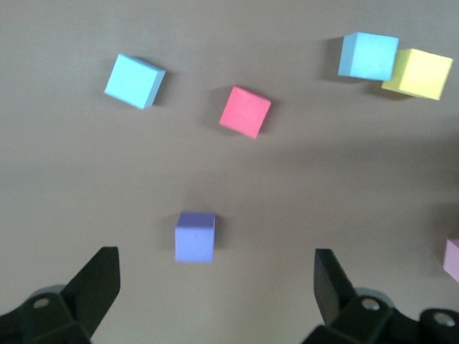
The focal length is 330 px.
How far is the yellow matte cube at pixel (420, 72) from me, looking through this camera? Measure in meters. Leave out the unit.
0.475
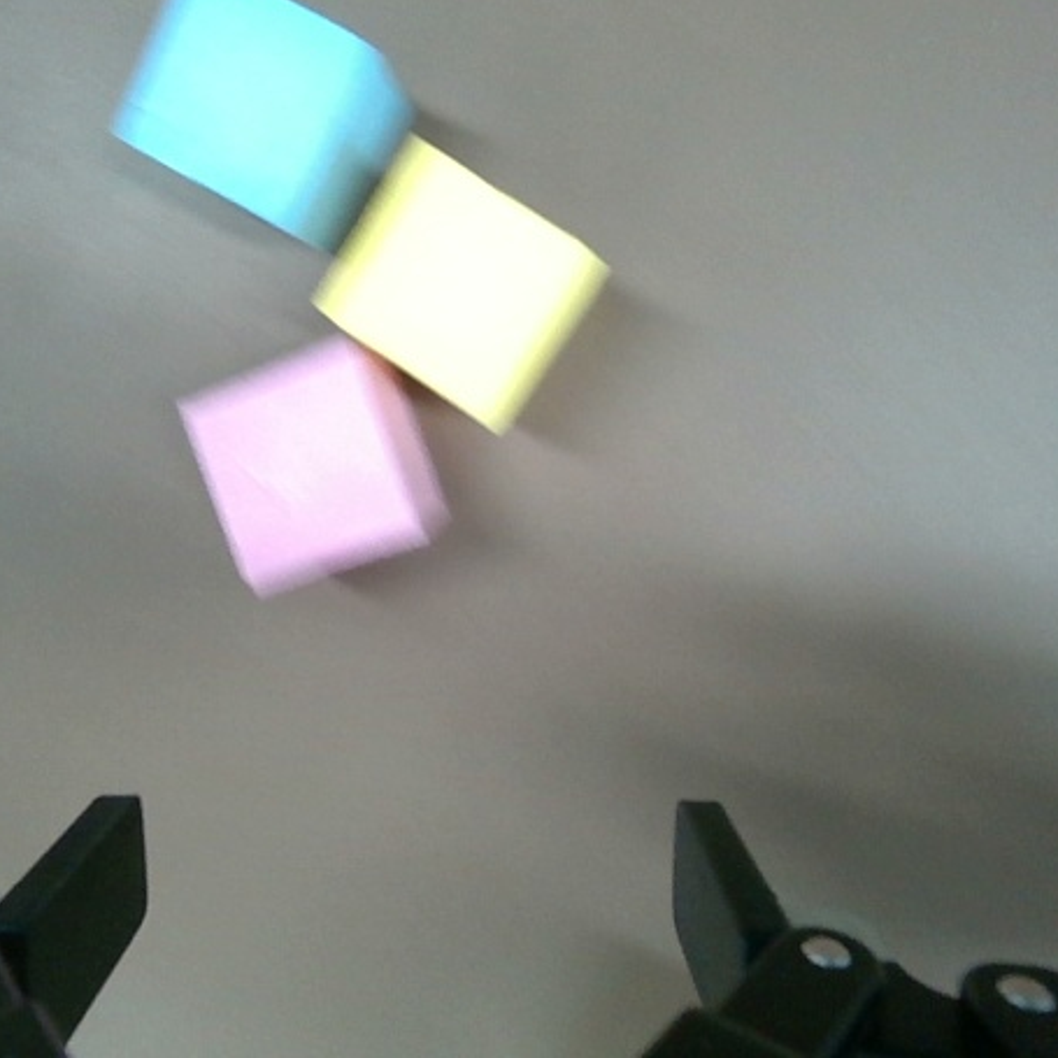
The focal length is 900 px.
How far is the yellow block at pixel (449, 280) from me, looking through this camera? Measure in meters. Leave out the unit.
0.271
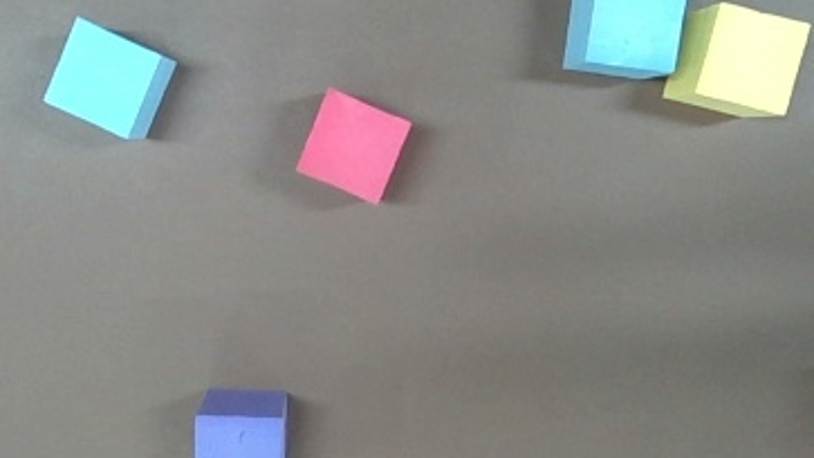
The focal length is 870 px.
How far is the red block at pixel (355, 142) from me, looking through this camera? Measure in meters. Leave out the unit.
0.570
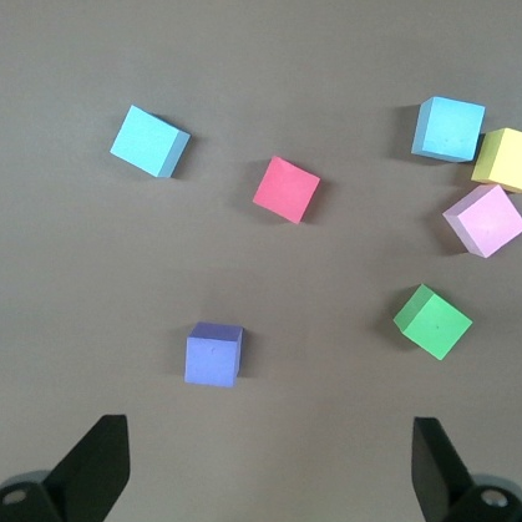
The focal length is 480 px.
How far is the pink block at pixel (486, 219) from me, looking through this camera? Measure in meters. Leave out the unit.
0.558
